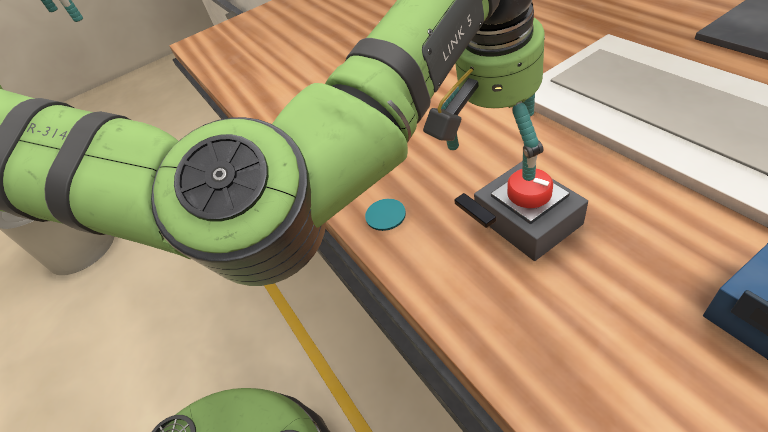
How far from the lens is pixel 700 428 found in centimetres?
45.9

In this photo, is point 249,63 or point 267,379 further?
point 267,379

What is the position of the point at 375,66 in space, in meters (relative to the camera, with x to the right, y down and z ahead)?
(-0.005, -0.093, 0.282)

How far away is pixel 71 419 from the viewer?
1540 millimetres

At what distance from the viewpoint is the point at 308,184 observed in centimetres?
25.9

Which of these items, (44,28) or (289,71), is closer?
(289,71)

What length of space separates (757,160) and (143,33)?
3.703 meters

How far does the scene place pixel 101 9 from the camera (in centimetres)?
307.8

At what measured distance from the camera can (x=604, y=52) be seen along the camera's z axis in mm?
888

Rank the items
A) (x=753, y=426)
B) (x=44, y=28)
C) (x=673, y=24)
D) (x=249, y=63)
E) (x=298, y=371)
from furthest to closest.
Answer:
(x=44, y=28)
(x=298, y=371)
(x=249, y=63)
(x=673, y=24)
(x=753, y=426)

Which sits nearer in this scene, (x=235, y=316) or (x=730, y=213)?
(x=730, y=213)

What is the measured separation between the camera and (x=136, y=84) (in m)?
3.215

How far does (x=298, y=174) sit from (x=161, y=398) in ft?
5.220

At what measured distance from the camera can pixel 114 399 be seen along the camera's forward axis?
156.2 cm

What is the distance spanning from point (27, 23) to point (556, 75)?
3433mm

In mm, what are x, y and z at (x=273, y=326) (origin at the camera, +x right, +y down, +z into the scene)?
(-399, 399, 1645)

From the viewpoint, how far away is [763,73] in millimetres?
804

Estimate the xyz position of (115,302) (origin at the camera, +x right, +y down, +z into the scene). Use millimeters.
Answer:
(-1098, 354, 1862)

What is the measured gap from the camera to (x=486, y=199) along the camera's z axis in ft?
2.144

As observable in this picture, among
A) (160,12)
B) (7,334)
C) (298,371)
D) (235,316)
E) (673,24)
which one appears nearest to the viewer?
(673,24)

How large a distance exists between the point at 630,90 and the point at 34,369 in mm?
2122

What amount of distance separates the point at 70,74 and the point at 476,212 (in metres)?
3.614

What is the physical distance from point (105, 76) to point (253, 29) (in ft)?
8.501
